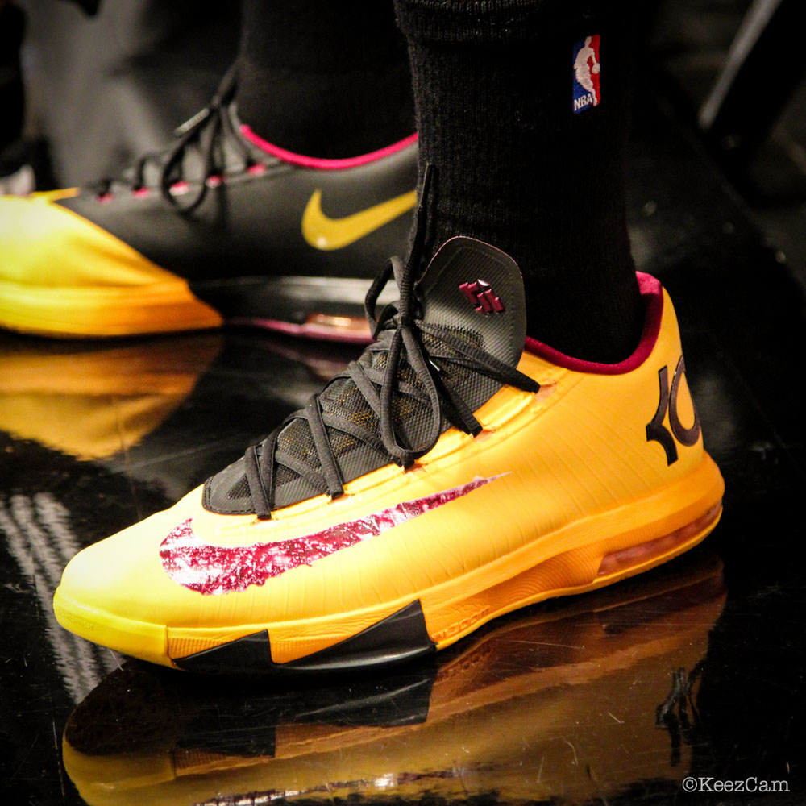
(1) How far back from the lens is the shoe tongue at pixel column 476, row 296, in inches? Roughly is fine. Use a full sentence.
Solution: The distance from the camera to the shoe tongue at pixel column 476, row 296 is 24 inches.
(2) Estimate depth: the nike kd 6 sneaker at pixel column 417, row 493. (Unit: inches) Roughly is fine. Use a full sentence.
Solution: The camera is separated from the nike kd 6 sneaker at pixel column 417, row 493 by 25 inches.
(3) How far away from the viewer does the red nike swoosh at pixel column 283, row 553 sit, in inches? Roughly is fine. Use a full sentence.
Solution: The red nike swoosh at pixel column 283, row 553 appears at a camera distance of 25 inches.
